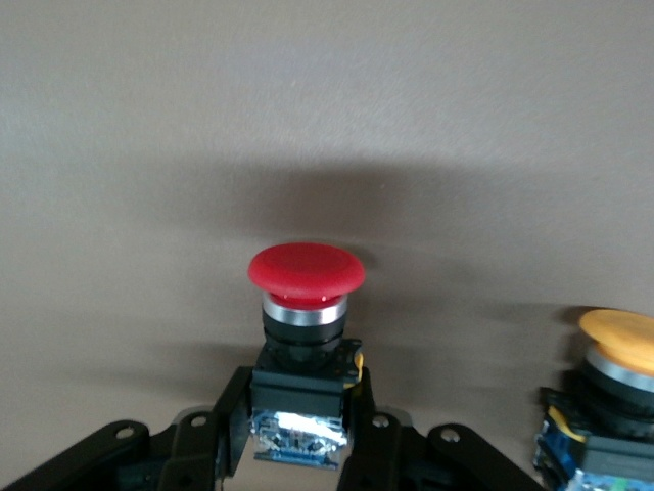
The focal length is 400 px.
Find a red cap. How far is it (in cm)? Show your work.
Location: (305, 273)
Opposite edges: (248, 275), (364, 275)
Apparent size = 364 - 248 = 116 px
True size ≈ 4.0 cm
Distance from the camera = focal length · true size / apparent size = 400 · 4.0 / 116 = 13.8 cm
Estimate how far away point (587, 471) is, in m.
0.148
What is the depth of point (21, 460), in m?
0.201
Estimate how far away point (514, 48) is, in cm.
14.8
